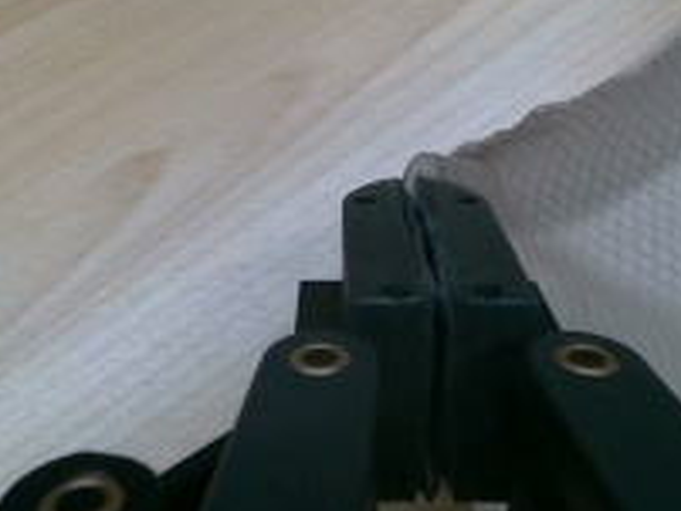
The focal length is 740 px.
In this picture, how far from the camera is the spot at pixel (638, 313)? Roughly is fine.

Approx. 12 centimeters

Work out how far the spot at pixel (560, 123) is from the camera's viewpoint. Roughly is fine.

Approx. 14 centimeters

I'd like the distance from the camera to the spot at pixel (608, 109). Roughly is fine.

Approx. 14 centimeters

Looking at this photo, what's the depth of the spot at pixel (418, 15)? Roughly is fine.

Approx. 16 centimeters

